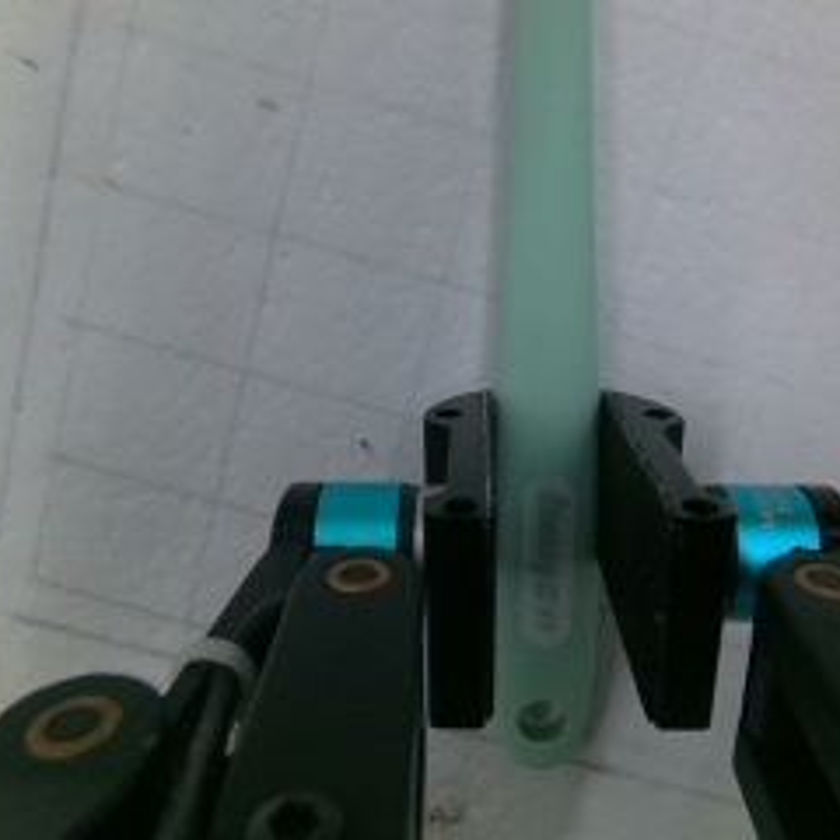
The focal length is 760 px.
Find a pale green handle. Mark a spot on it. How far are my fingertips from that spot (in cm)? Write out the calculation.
Where the fingertips would meet: pixel (538, 470), depth ≈ 11.4 cm
Pale green handle: pixel (547, 390), depth ≈ 8.8 cm
Ahead = object depth − fingertip depth = 8.8 − 11.4 = -2.6 cm
Right of the fingertips ≈ -0.1 cm
Down from the fingertips ≈ -1.1 cm
Straight-line distance = √(ahead² + right² + down²) = √((-2.6)² + (-0.1)² + (-1.1)²) = 2.8 cm
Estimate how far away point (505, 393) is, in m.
0.090
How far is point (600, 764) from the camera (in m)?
0.119
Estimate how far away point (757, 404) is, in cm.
10.7
